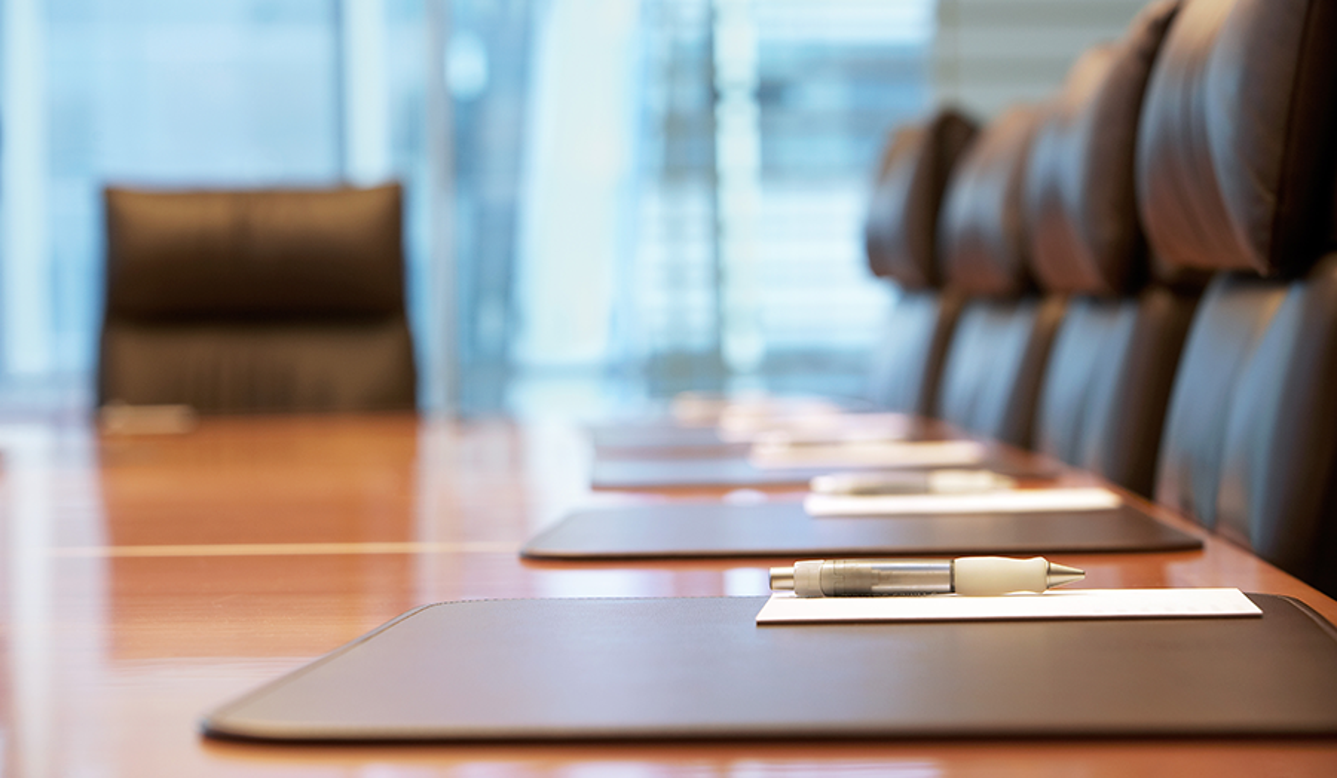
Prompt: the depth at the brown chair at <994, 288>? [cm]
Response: 285.9 centimeters

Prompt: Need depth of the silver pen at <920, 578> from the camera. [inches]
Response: 39.5 inches

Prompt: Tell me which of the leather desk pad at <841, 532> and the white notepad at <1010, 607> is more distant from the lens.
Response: the leather desk pad

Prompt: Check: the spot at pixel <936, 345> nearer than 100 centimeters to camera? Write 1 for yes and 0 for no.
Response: 0

